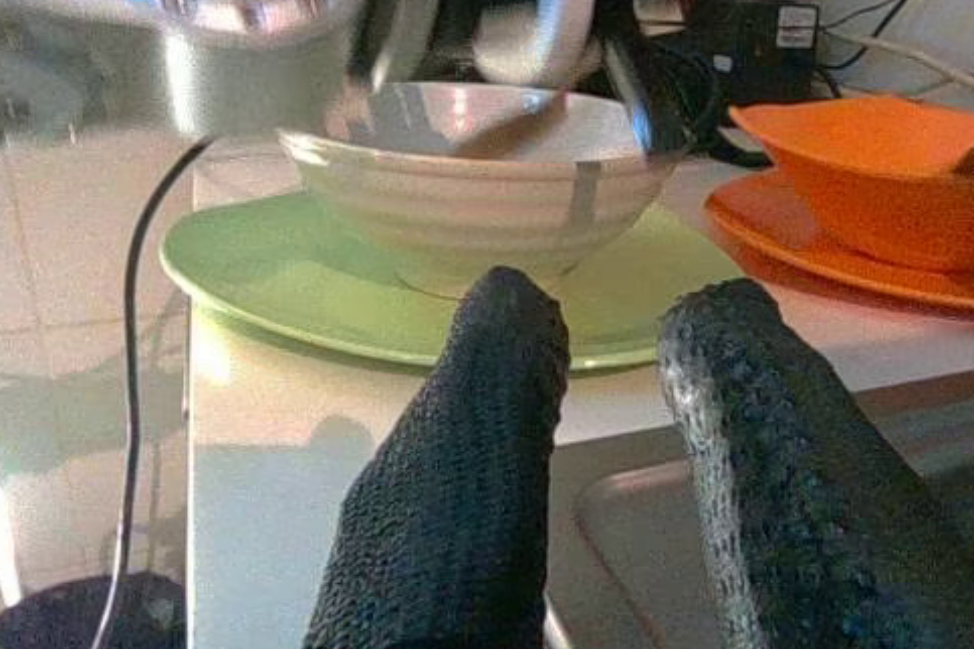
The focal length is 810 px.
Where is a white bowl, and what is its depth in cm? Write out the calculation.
Pixel: (450, 218)
Endpoints: (309, 189), (660, 189)
Apparent size = 660 − 309 = 351 px
Real size ≈ 12.1 cm
Depth = focal length × real size / apparent size = 810 × 12.1 / 351 = 27.9 cm
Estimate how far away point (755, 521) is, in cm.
6.7
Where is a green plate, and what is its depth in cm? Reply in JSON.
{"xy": [271, 261], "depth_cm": 34.9}
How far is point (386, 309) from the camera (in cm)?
30.9
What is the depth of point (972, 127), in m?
0.457
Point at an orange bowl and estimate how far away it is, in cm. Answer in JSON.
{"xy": [884, 208], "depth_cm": 34.9}
